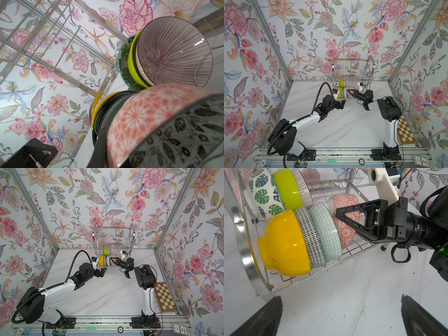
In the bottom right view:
[request] The coral-patterned bowl at pixel (343, 201) is the target. How far do I shift sideways and vertically to align?
[A] 7 mm to the right, 34 mm down
[B] 7 mm to the right, 34 mm up
[reply] B
[request] Up or down from the gripper's aim in the wrist cam: how far to the dish rack at pixel (243, 240)?
[reply] 15 mm up
[request] Is the gripper more to the left than the dish rack at pixel (243, 240) is?
[A] Yes
[B] No
[reply] B
